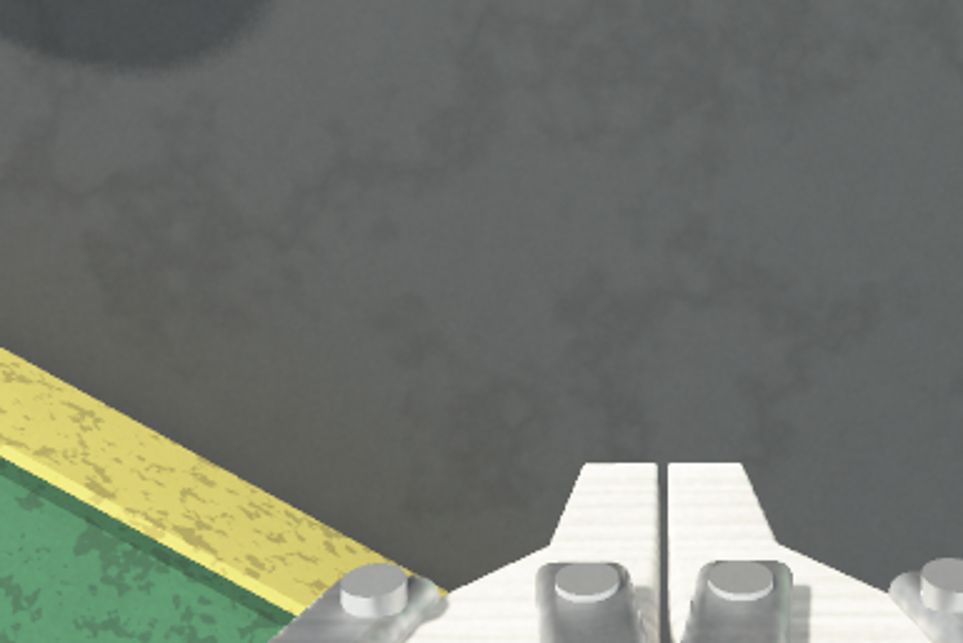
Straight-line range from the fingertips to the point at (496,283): 6.8 cm.
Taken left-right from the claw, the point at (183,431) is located 6.5 cm left.
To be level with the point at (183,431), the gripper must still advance 5.8 cm.
